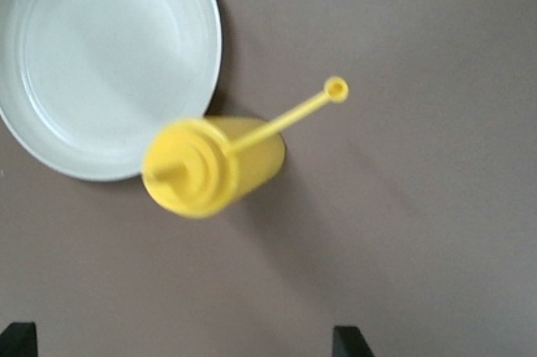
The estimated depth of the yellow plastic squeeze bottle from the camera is 22.1 cm.
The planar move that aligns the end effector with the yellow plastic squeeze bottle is 0.3 cm to the right and 4.8 cm up.
